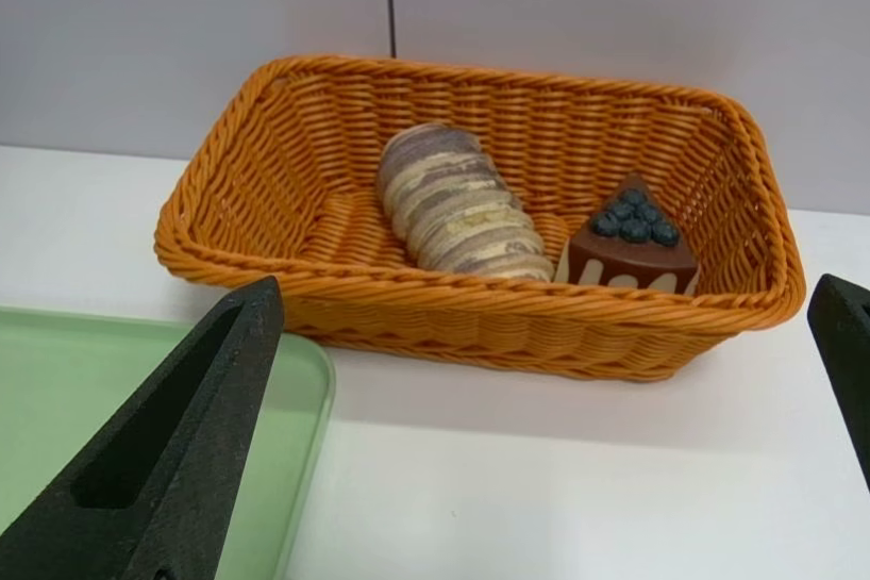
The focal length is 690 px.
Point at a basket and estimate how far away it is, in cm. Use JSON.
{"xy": [272, 213], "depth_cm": 40.0}
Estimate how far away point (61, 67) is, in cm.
45.5
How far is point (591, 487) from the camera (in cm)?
33.3
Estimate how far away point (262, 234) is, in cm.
38.6
